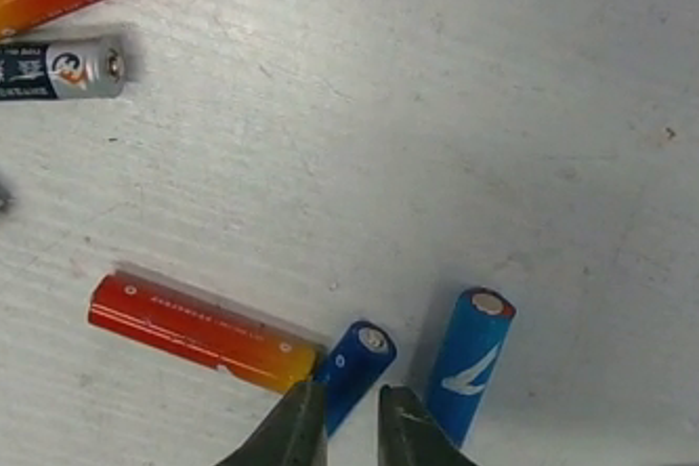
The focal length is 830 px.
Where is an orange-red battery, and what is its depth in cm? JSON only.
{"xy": [162, 318], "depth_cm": 15.6}
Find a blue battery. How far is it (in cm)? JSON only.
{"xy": [475, 339], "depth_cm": 14.6}
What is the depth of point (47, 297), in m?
0.165
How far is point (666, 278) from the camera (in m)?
0.144
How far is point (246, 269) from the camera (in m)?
0.155
